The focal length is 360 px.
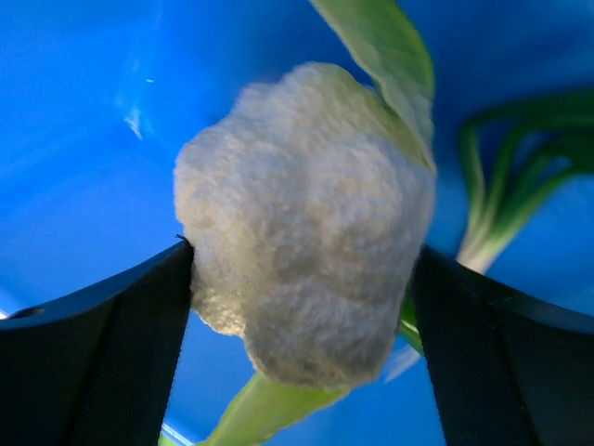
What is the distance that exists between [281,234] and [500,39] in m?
0.103

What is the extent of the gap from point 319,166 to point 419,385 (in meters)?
0.180

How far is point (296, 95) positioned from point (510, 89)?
0.082m

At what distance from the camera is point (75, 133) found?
219mm

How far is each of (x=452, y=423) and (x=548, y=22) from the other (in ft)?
0.425

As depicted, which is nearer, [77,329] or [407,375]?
[77,329]

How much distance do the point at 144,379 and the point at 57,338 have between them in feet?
0.134

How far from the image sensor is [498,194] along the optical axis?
6.45 inches

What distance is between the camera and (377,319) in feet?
0.381

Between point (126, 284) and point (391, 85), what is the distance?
0.103m

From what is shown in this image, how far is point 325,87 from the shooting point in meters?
0.125

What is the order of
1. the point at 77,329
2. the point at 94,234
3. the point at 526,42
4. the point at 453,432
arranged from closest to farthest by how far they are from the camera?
the point at 77,329
the point at 453,432
the point at 526,42
the point at 94,234

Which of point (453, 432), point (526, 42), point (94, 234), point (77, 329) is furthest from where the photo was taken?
point (94, 234)

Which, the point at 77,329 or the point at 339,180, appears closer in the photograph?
the point at 77,329

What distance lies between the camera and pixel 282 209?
11.3cm

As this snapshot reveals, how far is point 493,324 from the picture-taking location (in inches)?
3.19

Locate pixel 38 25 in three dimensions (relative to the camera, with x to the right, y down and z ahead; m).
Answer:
(-0.111, -0.076, 0.154)

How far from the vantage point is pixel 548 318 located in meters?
0.070

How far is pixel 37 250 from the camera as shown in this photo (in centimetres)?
20.7

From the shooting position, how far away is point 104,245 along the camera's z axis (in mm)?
224

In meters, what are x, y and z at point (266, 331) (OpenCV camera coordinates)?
(-0.011, 0.040, 0.117)

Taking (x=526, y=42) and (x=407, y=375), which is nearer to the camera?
(x=526, y=42)

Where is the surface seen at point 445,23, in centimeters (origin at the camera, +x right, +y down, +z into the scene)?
(5.2, -6.6, 13.1)
